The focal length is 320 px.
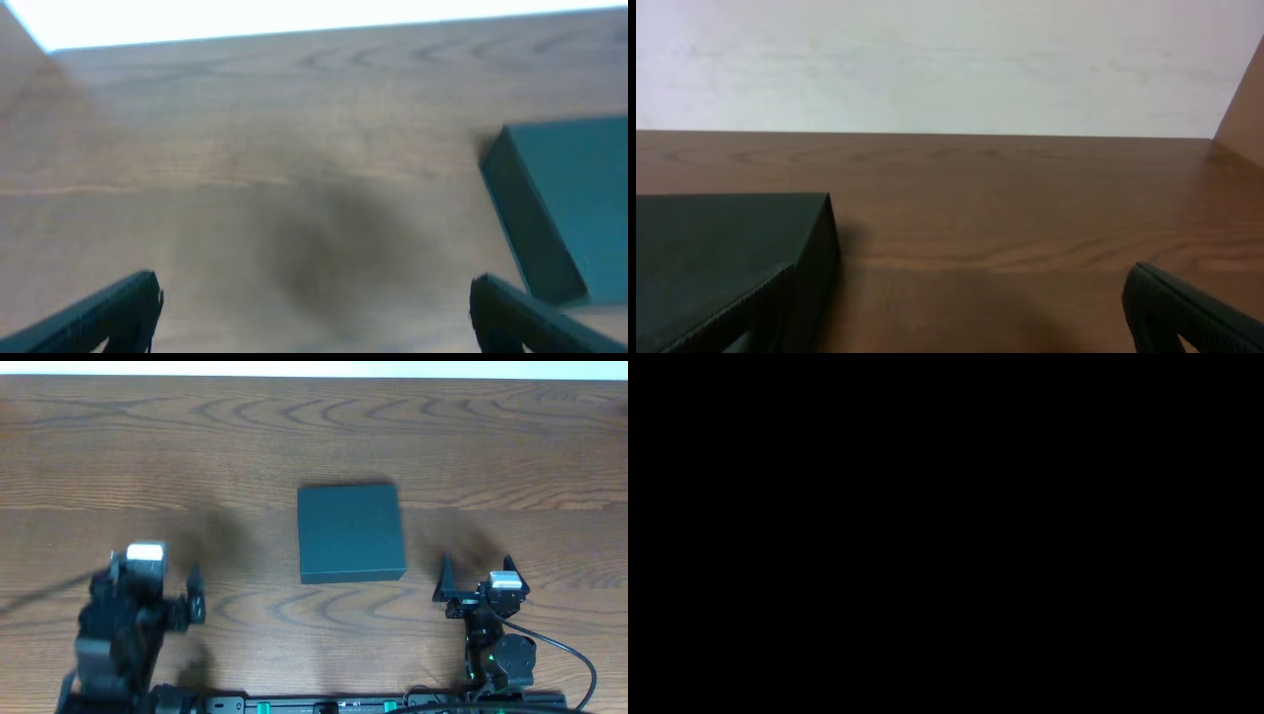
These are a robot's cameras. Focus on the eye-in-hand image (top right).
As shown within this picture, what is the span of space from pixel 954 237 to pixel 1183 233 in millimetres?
279

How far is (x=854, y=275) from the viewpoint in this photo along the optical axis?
0.31 metres

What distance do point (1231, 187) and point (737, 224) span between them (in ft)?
2.10

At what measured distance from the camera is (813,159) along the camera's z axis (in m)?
0.52

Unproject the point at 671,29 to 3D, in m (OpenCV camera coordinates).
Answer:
(-0.450, -0.239, 0.516)

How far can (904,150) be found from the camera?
0.55 metres

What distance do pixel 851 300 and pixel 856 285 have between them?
0.02 meters

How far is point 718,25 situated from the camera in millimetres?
513

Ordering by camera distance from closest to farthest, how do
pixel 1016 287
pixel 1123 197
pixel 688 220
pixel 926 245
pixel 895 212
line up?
pixel 688 220 < pixel 1016 287 < pixel 926 245 < pixel 895 212 < pixel 1123 197

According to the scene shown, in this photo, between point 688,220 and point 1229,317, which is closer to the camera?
point 1229,317

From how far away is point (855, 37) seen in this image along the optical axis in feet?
1.72

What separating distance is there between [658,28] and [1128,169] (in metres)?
0.80

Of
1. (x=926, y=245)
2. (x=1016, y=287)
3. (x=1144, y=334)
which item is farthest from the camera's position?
(x=926, y=245)

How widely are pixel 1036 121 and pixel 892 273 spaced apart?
1.372 feet

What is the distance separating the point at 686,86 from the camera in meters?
0.56

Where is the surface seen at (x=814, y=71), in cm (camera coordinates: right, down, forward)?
(-23.0, -18.0, 55.3)

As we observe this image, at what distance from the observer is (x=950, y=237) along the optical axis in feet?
1.20

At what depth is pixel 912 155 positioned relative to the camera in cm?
53.8

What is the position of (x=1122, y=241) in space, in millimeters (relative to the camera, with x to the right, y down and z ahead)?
(204, 77, 367)

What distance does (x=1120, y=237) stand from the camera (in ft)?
1.22

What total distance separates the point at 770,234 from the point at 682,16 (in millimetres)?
495

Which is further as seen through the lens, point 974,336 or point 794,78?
point 794,78

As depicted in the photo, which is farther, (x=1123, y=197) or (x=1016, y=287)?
(x=1123, y=197)
